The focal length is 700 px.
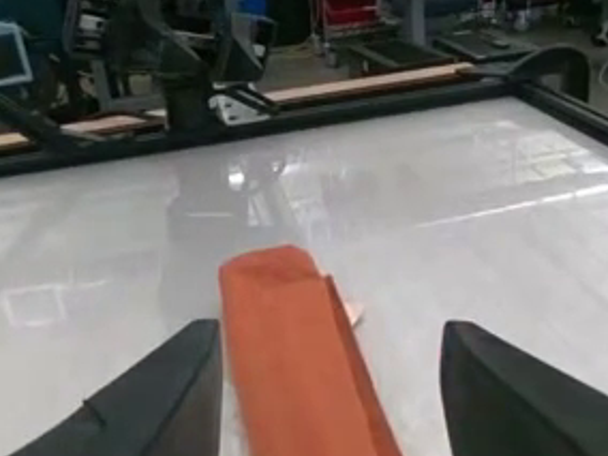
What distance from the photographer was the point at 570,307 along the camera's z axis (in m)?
0.42

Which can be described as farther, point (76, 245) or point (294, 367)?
point (76, 245)

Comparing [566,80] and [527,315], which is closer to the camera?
[527,315]

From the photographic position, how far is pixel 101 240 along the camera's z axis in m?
0.56

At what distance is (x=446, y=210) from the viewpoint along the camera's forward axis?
0.56 meters

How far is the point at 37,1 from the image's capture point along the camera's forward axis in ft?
7.80

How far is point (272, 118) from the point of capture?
0.77 metres

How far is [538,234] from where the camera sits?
0.51 m

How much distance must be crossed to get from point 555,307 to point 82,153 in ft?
1.69

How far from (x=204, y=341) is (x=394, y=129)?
685 mm

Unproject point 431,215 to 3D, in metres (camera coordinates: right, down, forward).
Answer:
(0.099, -0.010, 0.552)

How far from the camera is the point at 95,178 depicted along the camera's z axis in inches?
27.64

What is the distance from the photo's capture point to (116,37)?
52.3 centimetres

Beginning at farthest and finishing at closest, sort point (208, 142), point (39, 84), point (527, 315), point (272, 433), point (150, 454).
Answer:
point (39, 84)
point (208, 142)
point (527, 315)
point (272, 433)
point (150, 454)

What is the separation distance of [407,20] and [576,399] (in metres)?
3.39

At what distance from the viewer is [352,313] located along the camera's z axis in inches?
17.03

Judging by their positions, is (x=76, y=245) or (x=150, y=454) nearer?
(x=150, y=454)

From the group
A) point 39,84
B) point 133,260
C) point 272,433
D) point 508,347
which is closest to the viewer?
point 508,347

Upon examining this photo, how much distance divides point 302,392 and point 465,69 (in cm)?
64.9

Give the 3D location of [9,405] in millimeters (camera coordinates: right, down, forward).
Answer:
(-163, 98, 375)

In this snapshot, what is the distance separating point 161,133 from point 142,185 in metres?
0.10

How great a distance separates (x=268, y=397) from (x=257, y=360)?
0.03 meters

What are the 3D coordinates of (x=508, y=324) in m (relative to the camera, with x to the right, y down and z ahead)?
(0.118, 0.056, 0.410)
